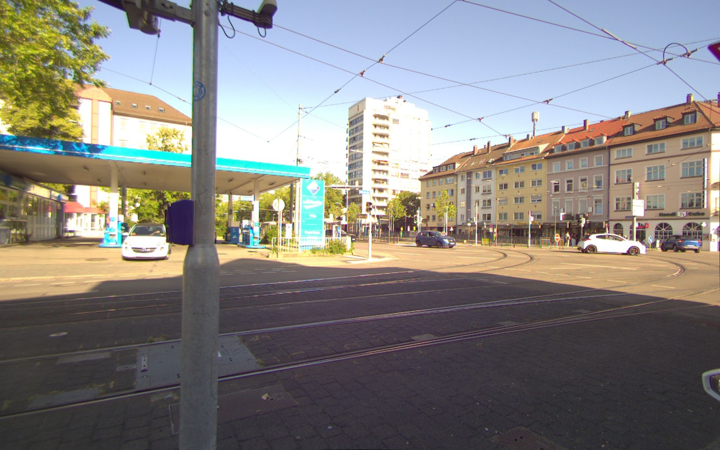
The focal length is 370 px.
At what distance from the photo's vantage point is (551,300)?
720 centimetres

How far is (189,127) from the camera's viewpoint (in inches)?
61.7

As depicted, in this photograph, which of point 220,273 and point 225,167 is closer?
point 220,273

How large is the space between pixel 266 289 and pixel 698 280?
12125 millimetres

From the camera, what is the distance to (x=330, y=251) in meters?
19.4

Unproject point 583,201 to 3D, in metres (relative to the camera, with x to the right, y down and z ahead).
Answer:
(34.57, -3.91, 57.83)

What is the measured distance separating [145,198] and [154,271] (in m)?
34.6

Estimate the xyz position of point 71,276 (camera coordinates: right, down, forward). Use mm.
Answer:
(-8466, 1374, 10713)

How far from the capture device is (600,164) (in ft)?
183

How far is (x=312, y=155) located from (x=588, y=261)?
21138 mm

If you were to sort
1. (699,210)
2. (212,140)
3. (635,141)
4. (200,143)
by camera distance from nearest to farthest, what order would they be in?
(200,143) → (212,140) → (699,210) → (635,141)

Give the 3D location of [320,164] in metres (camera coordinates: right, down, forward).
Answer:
(-3.83, -5.53, 33.67)

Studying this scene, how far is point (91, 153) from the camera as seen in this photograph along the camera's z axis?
60.3 ft

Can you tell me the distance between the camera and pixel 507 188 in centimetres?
6974

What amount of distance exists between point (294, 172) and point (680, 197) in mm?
51314

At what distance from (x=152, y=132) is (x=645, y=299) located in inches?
2481

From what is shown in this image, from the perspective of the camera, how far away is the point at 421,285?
28.7 ft

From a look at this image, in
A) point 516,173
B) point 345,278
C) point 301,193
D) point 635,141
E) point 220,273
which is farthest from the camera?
point 516,173

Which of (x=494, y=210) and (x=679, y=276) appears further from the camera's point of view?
(x=494, y=210)

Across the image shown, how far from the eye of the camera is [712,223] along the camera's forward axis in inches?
1760

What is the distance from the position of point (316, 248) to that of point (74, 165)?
16.2 meters

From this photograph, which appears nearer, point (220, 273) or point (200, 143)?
point (200, 143)

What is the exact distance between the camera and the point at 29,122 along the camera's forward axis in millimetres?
40768
